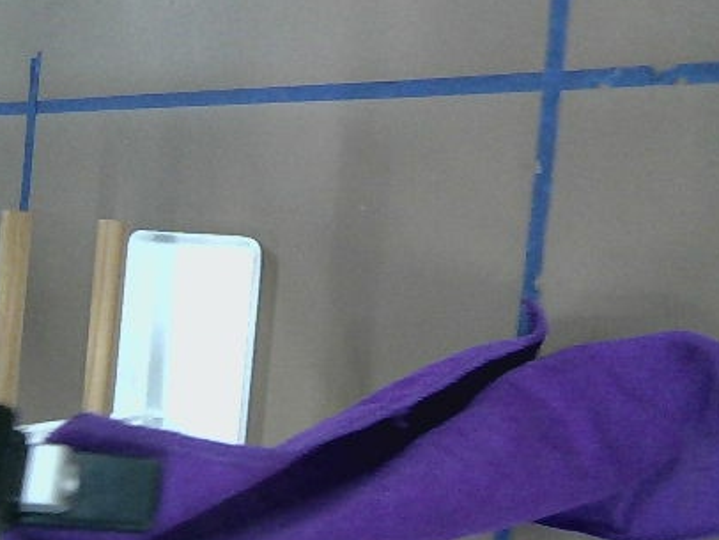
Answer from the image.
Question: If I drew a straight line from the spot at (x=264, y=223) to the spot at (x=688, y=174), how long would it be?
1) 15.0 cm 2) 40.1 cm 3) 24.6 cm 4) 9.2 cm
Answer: 3)

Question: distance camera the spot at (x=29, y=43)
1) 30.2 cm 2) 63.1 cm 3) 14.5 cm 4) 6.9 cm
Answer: 2)

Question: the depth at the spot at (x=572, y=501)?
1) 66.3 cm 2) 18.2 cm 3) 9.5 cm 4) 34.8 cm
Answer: 4)

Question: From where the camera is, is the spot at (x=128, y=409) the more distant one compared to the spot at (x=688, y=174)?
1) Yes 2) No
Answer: 1)

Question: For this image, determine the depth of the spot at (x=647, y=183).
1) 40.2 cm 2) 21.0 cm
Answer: 1)

